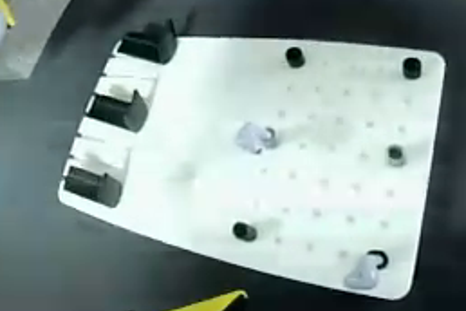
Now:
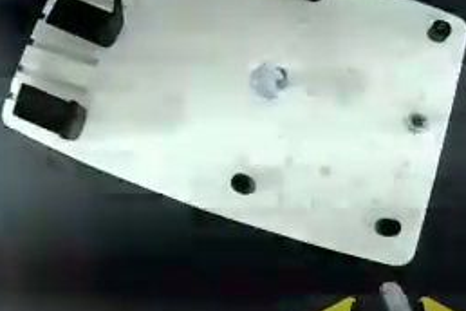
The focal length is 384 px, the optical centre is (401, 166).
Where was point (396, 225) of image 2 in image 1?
[388, 257]
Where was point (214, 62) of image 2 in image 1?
[218, 132]
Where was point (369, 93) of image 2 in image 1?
[352, 136]
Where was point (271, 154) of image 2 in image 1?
[271, 205]
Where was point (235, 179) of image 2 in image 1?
[236, 228]
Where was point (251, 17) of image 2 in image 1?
[246, 90]
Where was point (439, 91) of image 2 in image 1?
[420, 123]
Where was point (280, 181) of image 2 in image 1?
[278, 227]
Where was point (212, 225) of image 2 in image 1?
[224, 271]
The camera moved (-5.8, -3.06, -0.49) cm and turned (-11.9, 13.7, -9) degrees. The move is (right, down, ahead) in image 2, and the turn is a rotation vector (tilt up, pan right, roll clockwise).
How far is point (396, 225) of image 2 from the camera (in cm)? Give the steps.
Same point in image 1: (388, 257)
Lens distortion: small
With the camera's turn undone = (388, 257) rotated by (11.9, -13.7, 9) degrees = (287, 167)
Disparity in x = 287 - 396 = -109 px
Pixels from centre = 287 - 401 = -114 px
Depth = (focal length * move right - pixels from centre * move ahead) / disparity = (384 * (-5.8) - (-114) * (-0.49)) / (-109) = (-2227.2 - 55.86) / (-109) = -2283.06 / (-109) = 20.9 cm
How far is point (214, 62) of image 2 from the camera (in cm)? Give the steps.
Same point in image 1: (218, 132)
Lens distortion: too large to triangulate
Estimated depth ≈ 19.4 cm
